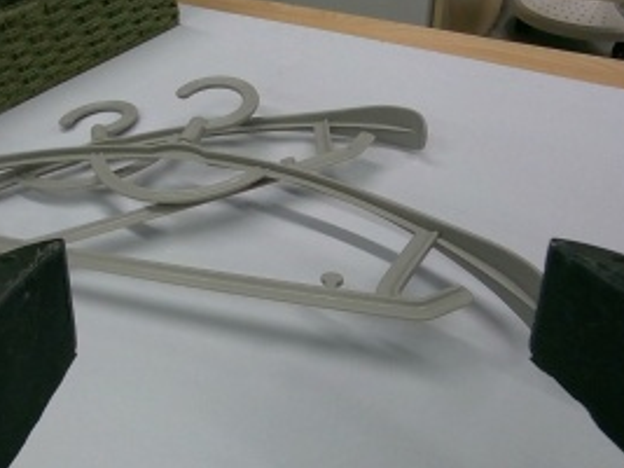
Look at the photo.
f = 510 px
Operator: Of the surface at (468, 193) and the surface at (87, 267), which lies nearer to the camera?
Robot: The surface at (87, 267).
Operator: Of the surface at (223, 324) and the surface at (622, 401), which lies nearer to the camera?
Robot: The surface at (622, 401).
Operator: Of the surface at (234, 36) and the surface at (197, 417), which lies nearer to the camera?
Robot: The surface at (197, 417).
Operator: what depth is the surface at (3, 413) at
Robot: Approx. 6.6cm.
